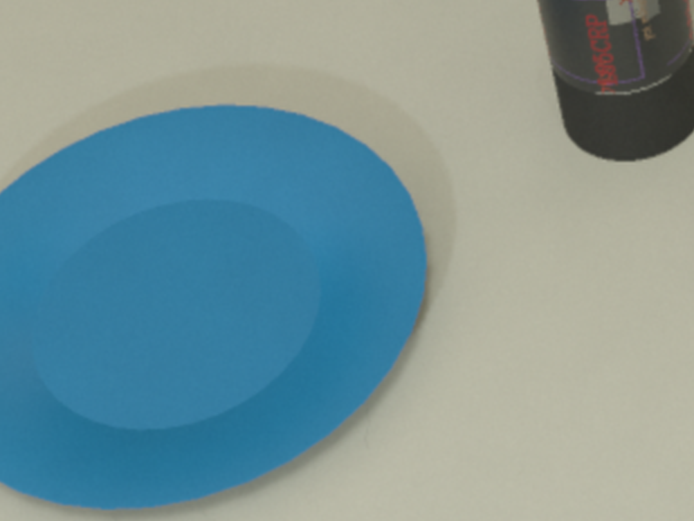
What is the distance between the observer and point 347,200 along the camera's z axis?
103.7 cm

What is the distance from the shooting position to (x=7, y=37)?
1170 millimetres

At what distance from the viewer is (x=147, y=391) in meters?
1.000

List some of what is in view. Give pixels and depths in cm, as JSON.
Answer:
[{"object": "plate", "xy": [171, 306], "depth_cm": 102.8}]

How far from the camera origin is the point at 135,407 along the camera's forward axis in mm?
996

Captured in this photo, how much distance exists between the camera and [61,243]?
3.486 ft

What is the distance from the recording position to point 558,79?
102.3 cm
